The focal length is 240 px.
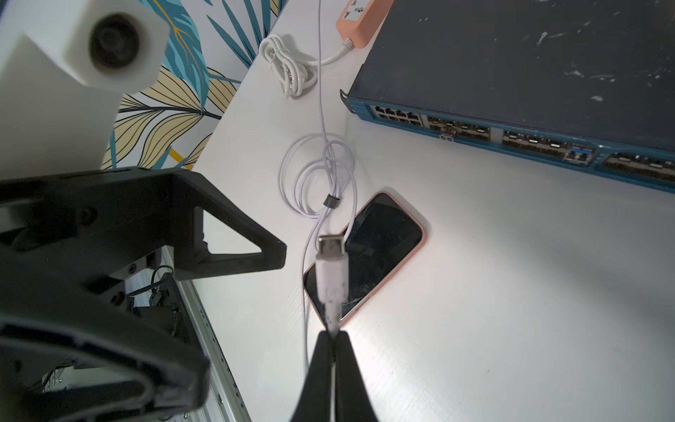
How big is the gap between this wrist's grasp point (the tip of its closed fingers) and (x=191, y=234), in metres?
0.108

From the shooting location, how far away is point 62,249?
9.6cm

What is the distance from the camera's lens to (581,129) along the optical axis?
0.165m

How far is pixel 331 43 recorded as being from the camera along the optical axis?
397 millimetres

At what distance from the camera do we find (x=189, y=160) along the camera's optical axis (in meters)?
0.599

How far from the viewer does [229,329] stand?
0.354 meters

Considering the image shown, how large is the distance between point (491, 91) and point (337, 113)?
0.199 metres

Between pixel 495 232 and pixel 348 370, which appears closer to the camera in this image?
pixel 348 370

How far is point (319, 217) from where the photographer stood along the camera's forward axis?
1.031 feet

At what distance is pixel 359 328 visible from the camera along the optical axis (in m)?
0.254

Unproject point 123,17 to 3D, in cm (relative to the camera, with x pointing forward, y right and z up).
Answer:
(8.7, -7.7, 6.5)

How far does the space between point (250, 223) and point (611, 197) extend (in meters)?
0.264

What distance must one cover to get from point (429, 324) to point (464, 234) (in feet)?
0.281

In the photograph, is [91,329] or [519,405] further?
[519,405]

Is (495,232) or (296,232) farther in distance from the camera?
(296,232)

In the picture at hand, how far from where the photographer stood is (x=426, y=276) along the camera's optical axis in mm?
233

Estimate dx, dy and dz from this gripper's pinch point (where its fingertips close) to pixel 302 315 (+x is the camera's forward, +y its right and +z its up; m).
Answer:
(0.199, -0.037, -0.074)

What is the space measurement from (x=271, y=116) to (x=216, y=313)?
0.326m

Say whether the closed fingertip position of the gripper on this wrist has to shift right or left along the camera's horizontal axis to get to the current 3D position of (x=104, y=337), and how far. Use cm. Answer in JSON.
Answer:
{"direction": "left", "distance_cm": 5.9}

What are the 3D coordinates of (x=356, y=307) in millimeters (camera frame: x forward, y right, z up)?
(253, 26, -99)

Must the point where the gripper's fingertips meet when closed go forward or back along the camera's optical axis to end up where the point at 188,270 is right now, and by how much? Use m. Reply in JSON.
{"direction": "forward", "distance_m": 0.057}

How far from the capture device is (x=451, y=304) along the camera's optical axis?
8.51 inches

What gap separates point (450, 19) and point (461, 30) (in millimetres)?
20

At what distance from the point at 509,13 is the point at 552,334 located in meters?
0.253

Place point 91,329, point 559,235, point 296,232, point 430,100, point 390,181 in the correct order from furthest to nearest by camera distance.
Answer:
1. point 296,232
2. point 390,181
3. point 430,100
4. point 559,235
5. point 91,329

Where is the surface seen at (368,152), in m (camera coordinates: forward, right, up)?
(0.305, 0.047, 0.067)

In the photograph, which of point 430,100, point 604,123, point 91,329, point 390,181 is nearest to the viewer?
point 91,329
